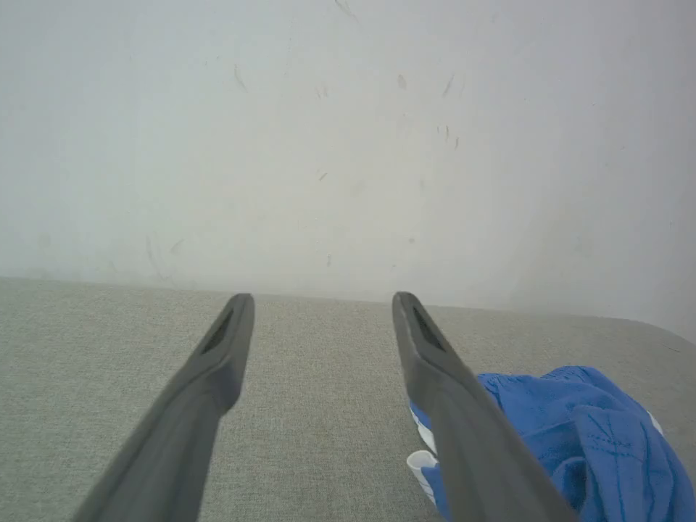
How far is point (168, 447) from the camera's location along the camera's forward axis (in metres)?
0.06

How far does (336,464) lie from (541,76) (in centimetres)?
52.7

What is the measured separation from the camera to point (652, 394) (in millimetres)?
360

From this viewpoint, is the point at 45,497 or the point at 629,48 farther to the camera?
the point at 629,48

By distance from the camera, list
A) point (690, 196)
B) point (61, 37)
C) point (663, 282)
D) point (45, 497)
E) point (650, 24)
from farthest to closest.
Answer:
point (663, 282), point (690, 196), point (650, 24), point (61, 37), point (45, 497)

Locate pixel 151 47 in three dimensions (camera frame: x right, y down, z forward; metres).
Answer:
(-0.229, -0.249, 0.399)

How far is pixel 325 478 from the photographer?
21.6 centimetres

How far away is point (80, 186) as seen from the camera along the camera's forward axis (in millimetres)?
458

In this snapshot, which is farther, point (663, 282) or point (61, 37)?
point (663, 282)

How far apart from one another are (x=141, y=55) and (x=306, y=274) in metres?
0.36

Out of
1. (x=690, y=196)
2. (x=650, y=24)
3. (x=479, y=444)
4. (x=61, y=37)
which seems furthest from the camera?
(x=690, y=196)

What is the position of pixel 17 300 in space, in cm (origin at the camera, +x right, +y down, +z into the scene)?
(-32.4, 3.9, 33.4)

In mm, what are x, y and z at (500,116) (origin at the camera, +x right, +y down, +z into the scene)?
(210, -200, 497)

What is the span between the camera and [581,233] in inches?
24.05

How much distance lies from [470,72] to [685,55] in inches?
13.07

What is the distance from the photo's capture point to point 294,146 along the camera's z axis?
1.561ft

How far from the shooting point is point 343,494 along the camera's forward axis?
0.21 metres

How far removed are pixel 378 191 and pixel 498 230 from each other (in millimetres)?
213

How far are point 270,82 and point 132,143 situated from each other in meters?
0.19

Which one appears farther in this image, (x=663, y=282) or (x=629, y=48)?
(x=663, y=282)

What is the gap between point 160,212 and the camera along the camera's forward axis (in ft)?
1.61

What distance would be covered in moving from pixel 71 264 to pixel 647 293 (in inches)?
39.56

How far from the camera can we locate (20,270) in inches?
19.52
